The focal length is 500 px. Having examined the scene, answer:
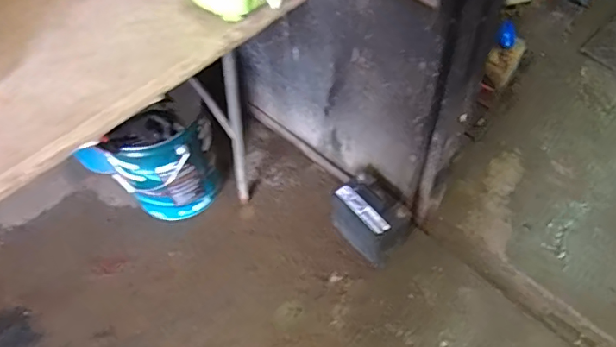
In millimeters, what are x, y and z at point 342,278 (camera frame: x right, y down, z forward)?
(102, 307, 1481)

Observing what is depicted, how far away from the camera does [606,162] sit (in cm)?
170.6

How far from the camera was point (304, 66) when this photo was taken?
54.23 inches

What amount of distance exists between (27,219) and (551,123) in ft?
6.092

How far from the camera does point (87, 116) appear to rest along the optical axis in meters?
0.879

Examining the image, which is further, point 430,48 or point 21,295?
point 21,295

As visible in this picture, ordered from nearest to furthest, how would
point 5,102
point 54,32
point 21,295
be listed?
point 5,102 → point 54,32 → point 21,295

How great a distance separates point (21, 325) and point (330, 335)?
2.833 feet

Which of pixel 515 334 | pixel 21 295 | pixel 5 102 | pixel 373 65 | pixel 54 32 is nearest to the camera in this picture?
pixel 5 102

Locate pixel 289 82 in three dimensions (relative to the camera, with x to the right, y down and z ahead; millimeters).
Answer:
(-54, -271, 1487)

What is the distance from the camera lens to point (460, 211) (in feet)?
5.073

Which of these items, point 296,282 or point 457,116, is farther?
point 296,282

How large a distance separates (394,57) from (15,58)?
2.477ft

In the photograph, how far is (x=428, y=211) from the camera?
1.483 m

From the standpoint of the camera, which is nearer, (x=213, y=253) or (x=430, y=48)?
(x=430, y=48)

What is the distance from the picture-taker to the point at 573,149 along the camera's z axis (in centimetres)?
177.2

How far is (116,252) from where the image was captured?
1.594 meters

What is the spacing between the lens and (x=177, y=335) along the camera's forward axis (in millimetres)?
1430

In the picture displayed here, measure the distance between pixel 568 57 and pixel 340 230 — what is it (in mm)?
1225

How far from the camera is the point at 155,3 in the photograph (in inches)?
41.70

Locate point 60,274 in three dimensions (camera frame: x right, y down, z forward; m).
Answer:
(-0.738, 0.302, 1.570)

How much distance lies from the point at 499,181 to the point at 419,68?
0.793 metres

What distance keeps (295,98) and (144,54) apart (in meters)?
0.605
